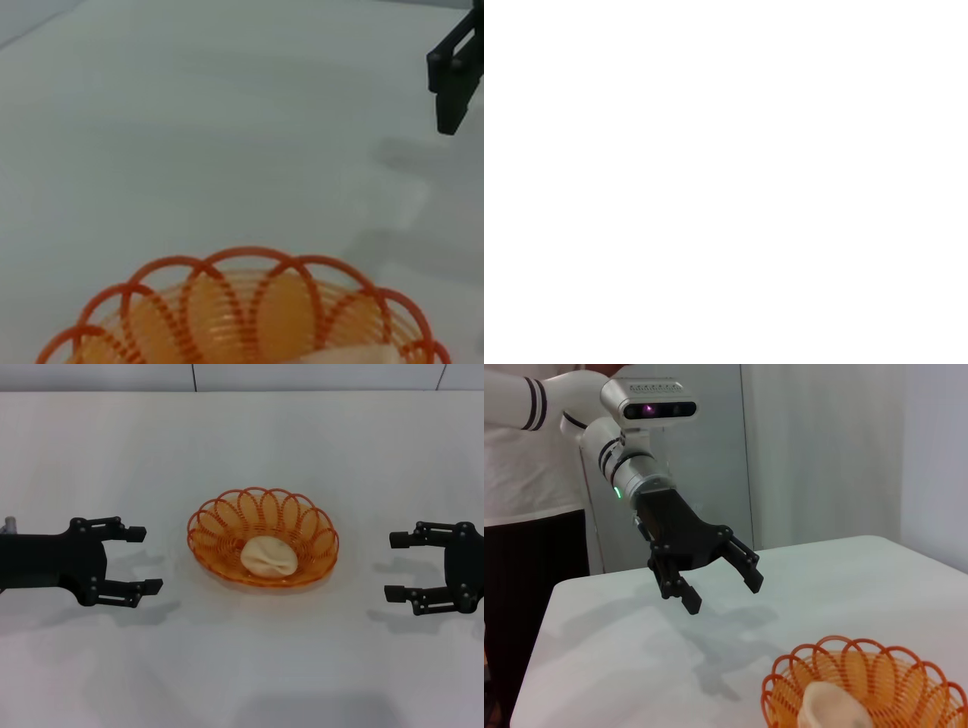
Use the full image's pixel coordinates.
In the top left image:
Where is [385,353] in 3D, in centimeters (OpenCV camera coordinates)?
(5.3, 6.4, 35.8)

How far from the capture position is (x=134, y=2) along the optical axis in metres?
0.869

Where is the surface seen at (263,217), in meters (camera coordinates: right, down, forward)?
(0.012, 0.019, 0.527)

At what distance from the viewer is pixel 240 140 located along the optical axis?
2.009 feet

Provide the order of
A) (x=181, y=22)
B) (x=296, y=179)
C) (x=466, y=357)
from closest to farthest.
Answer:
(x=466, y=357) < (x=296, y=179) < (x=181, y=22)

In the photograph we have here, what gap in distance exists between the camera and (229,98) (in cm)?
67.5

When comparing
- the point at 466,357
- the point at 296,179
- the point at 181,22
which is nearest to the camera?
the point at 466,357

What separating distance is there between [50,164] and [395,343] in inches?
10.36

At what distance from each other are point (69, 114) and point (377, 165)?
0.208m

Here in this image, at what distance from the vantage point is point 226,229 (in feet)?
1.680

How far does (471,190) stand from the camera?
1.874ft

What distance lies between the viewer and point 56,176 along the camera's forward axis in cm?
55.4

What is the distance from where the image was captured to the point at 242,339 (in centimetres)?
38.6

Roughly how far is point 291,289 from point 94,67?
14.68 inches

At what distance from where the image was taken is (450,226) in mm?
531

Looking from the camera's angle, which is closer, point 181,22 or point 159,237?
point 159,237

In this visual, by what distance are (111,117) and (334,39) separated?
0.800 ft

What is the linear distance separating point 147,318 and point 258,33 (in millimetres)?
466

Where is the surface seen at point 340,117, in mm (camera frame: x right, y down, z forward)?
(67, -44, 655)

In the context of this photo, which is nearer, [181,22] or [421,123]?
[421,123]

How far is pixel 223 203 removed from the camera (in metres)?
0.539

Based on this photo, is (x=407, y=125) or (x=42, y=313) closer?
(x=42, y=313)

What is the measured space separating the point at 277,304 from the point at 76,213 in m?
0.168
